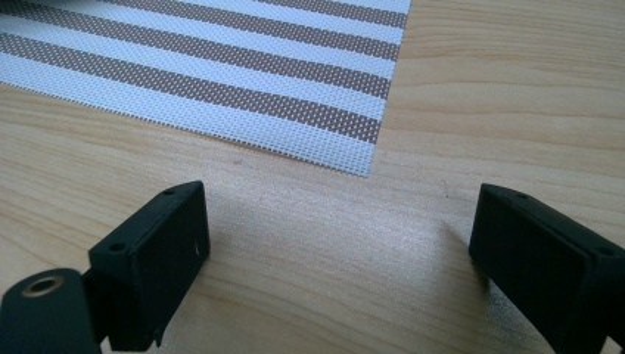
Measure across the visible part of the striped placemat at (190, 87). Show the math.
Real span ≈ 15.2 cm
Opposite edges: (22, 87), (388, 87)
Apparent span = 388 - 22 = 366 px
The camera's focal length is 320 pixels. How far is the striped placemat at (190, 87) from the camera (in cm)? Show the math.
Distance from the camera = focal length × real span / apparent span = 320 × 15.2 / 366 = 13.3 cm
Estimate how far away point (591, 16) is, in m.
0.156
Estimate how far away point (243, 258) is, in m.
0.099
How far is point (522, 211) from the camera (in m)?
0.070
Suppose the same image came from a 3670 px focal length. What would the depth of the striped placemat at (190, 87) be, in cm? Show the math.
Distance from the camera = focal length × real span / apparent span = 3670 × 15.2 / 366 = 152.4 cm
